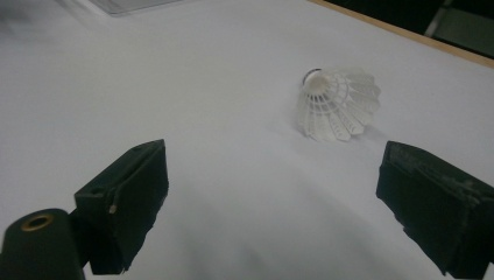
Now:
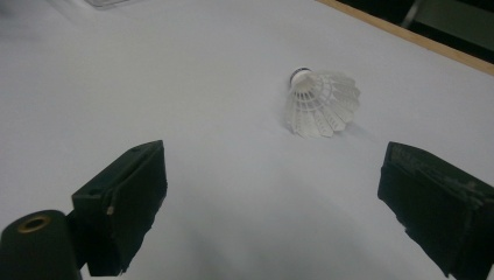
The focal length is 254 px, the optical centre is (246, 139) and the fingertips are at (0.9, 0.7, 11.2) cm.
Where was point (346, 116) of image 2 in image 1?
[365, 118]
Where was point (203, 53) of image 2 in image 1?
[213, 56]
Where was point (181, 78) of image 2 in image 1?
[189, 80]
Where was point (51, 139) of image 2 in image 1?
[49, 136]
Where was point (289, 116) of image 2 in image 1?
[301, 117]
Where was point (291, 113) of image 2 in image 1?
[304, 114]
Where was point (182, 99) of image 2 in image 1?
[189, 100]
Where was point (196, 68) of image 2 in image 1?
[205, 70]
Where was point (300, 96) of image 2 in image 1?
[313, 98]
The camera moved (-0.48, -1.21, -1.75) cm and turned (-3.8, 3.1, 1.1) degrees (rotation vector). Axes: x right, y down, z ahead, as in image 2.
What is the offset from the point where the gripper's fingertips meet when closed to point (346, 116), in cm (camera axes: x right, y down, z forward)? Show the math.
In image 1: (365, 118)
Lens distortion: small
Without the rotation = (365, 118) rotated by (3.8, -3.1, -1.1) degrees = (349, 99)
Shift in y = 99 − 116 = -17 px
Pixels from centre = 99 − 139 = -40 px
Depth = (focal length × move down − pixels from centre × move ahead) ÷ shift = (254 × (-1.21) − (-40) × (-1.75)) ÷ (-17) = (-307.34 − 70) ÷ (-17) = -377.34 ÷ (-17) = 22.2 cm
Right of the camera = (x − centre x) × depth ÷ focal length = (346 − 246) × 22.2 ÷ 254 = 8.7 cm
Down from the camera = (y − centre y) × depth ÷ focal length = (116 − 139) × 22.2 ÷ 254 = -2.0 cm
Offset = (right, down, depth) − fingertips = (8.7, -2.0, 22.2) − (0.9, 0.7, 11.2) = (7.8, -2.7, 11.0) cm
Between the fingers? no
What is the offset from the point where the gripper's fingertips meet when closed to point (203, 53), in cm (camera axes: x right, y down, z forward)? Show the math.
In image 1: (213, 56)
Lens distortion: small
Without the rotation = (213, 56) rotated by (3.8, -3.1, -1.1) degrees = (196, 37)
Shift in y = 37 − 53 = -16 px
Pixels from centre = 37 − 139 = -102 px
Depth = (focal length × move down − pixels from centre × move ahead) ÷ shift = (254 × (-1.21) − (-102) × (-1.75)) ÷ (-16) = (-307.34 − 178.5) ÷ (-16) = -485.84 ÷ (-16) = 30.4 cm
Right of the camera ≈ -5.2 cm
Down from the camera ≈ -10.4 cm
Offset = (right, down, depth) − fingertips = (-5.2, -10.4, 30.4) − (0.9, 0.7, 11.2) = (-6.1, -11.1, 19.2) cm
Between the fingers? no
